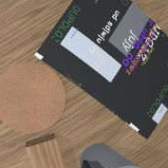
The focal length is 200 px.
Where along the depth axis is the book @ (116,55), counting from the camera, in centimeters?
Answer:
28.8 cm.
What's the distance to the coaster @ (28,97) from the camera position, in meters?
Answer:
I'd estimate 0.272 m.
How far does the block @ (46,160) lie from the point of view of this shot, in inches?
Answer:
It's roughly 10.6 in from the lens.
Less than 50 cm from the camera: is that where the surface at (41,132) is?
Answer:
yes
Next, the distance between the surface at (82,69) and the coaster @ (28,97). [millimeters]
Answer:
It comes to 84 mm.
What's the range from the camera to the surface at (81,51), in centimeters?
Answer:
27.3 cm or so.
